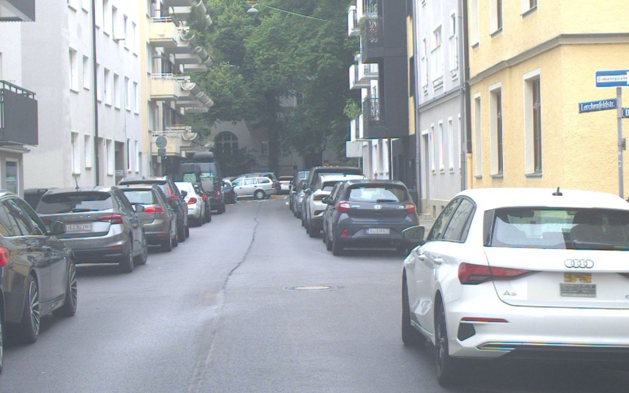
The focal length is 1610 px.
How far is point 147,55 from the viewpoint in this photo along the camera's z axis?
244ft

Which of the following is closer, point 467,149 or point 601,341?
point 601,341

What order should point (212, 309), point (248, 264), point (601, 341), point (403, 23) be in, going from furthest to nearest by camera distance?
point (403, 23) → point (248, 264) → point (212, 309) → point (601, 341)

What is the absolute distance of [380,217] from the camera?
31110mm

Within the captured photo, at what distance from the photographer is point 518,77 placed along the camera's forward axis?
117 ft

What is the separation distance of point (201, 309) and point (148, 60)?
5795 centimetres

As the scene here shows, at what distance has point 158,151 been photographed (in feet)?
258

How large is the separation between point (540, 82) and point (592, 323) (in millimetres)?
23045

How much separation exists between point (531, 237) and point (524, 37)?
25.1 metres

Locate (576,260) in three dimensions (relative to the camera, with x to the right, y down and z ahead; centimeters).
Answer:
(179, 44, 1108)

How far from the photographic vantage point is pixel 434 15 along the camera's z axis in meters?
54.8

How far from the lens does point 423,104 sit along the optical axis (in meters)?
58.8

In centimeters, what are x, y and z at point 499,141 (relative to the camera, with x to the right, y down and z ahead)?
(450, -133, 3946)

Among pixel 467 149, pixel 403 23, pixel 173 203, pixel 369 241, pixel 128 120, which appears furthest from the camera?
pixel 128 120

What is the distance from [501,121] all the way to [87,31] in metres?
20.4

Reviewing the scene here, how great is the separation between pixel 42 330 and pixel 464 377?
494 cm

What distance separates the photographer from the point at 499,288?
1116cm

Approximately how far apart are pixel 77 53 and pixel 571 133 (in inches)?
1014

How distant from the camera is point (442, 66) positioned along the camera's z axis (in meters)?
52.2

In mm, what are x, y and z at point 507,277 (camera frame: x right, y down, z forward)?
(1321, 549, 11083)

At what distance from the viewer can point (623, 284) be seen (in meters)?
11.1

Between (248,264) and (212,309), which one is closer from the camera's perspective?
(212,309)

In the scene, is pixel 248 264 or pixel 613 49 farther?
pixel 613 49
